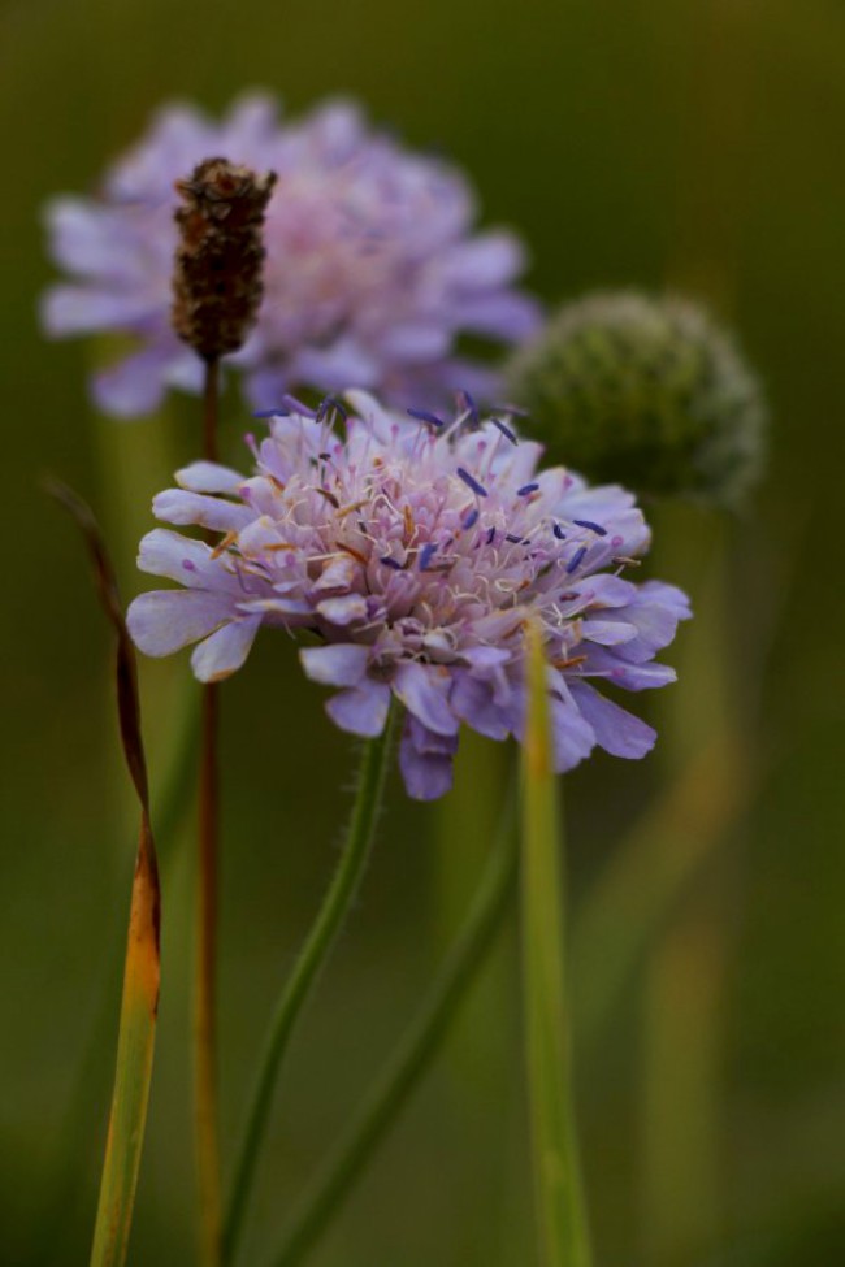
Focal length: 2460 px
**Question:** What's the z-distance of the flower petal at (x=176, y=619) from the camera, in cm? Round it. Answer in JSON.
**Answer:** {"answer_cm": 14}

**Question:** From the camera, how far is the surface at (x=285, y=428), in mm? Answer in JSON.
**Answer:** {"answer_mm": 156}

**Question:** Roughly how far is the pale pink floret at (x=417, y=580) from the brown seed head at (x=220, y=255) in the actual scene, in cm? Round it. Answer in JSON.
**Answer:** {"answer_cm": 2}

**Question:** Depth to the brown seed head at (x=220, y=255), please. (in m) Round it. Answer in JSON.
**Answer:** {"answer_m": 0.15}

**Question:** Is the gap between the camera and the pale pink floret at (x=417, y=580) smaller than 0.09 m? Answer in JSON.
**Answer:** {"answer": false}

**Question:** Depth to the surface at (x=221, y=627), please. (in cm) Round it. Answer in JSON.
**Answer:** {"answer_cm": 15}

